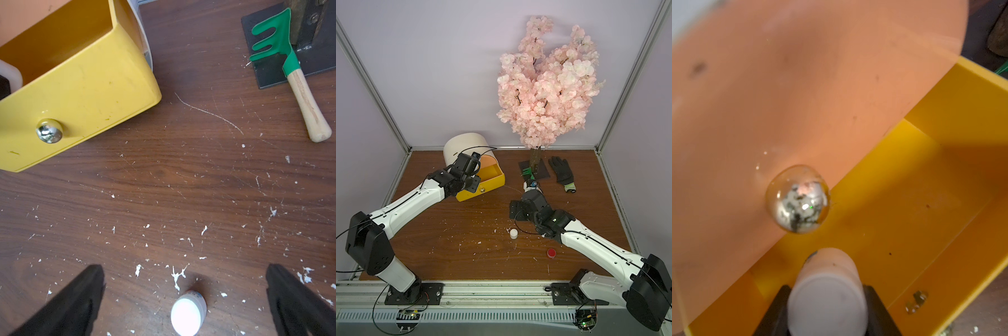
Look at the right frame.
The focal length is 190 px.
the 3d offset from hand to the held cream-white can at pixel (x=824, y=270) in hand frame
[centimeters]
0.0 centimetres to the left, 2.4 centimetres up and 0.9 centimetres back in the hand's frame.

